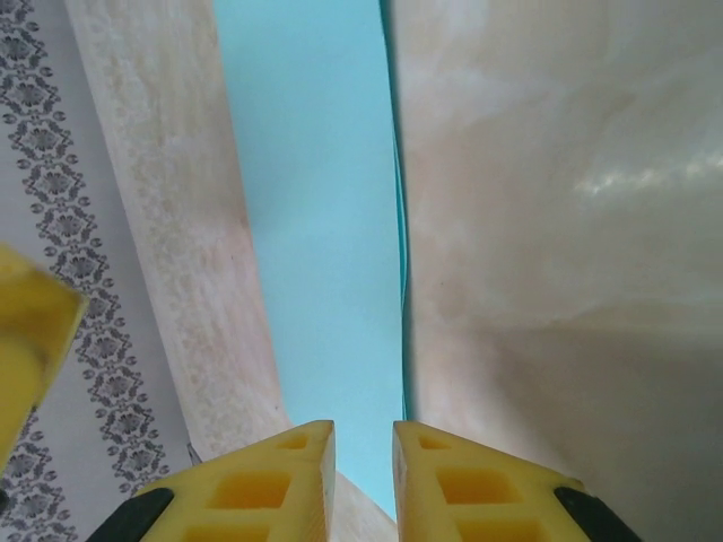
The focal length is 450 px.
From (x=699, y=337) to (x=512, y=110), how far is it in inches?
1.77

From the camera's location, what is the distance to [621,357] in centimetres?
7.1

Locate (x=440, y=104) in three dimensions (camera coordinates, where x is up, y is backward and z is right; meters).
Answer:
(0.034, -0.089, 0.016)

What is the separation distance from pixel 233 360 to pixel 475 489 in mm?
243

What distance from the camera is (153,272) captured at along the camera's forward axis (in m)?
0.504

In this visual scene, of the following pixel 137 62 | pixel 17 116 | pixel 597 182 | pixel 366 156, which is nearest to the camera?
pixel 597 182

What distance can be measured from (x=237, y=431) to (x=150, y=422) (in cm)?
39.0

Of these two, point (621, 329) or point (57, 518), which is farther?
point (57, 518)

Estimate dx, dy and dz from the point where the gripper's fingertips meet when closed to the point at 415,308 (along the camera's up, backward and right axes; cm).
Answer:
(2.7, -2.0, 1.3)

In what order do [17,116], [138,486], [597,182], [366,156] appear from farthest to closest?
[138,486] → [17,116] → [366,156] → [597,182]

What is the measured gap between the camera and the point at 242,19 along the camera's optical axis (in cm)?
15.2

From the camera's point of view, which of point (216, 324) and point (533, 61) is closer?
point (533, 61)

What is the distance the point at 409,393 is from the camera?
12.5cm

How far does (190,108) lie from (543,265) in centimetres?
21.2

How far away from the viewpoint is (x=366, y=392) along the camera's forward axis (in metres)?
0.146

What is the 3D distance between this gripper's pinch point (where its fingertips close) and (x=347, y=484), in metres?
0.103

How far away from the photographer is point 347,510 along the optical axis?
0.622 ft

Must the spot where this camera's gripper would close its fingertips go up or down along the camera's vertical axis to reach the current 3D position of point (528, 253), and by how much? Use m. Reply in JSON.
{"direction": "up", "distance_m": 0.039}

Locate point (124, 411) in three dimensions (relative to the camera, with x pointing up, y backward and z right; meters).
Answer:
(-0.195, -0.632, -0.340)

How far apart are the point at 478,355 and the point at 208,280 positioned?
231mm

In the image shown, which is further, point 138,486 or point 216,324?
point 138,486

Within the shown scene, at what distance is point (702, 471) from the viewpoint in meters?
0.065

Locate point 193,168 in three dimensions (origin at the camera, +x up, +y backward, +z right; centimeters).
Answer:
(6.1, -25.3, -9.6)

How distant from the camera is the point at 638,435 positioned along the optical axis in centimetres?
7.2

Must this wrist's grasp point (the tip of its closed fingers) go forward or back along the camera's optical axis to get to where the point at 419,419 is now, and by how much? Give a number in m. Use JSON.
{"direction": "forward", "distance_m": 0.031}

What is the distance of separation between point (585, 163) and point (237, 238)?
0.581ft

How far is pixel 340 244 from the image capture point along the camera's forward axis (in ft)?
0.445
